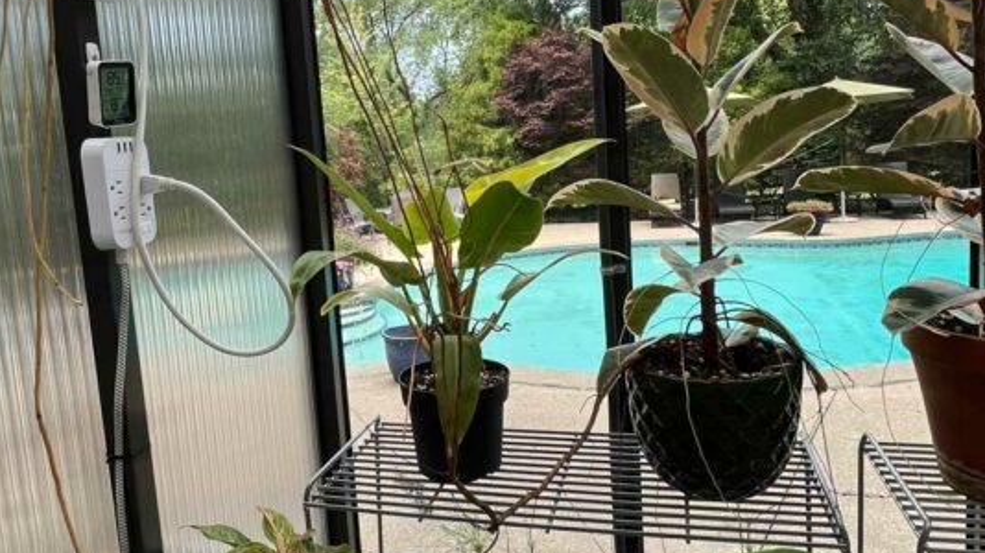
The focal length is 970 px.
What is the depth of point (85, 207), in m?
1.142
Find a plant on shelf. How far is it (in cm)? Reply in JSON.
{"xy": [687, 80], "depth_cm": 78.0}
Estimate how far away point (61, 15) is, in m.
1.118
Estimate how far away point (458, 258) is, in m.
0.998
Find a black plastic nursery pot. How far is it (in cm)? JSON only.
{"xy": [714, 415], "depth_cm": 81.6}
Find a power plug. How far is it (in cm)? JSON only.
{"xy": [115, 192], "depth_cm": 112.1}
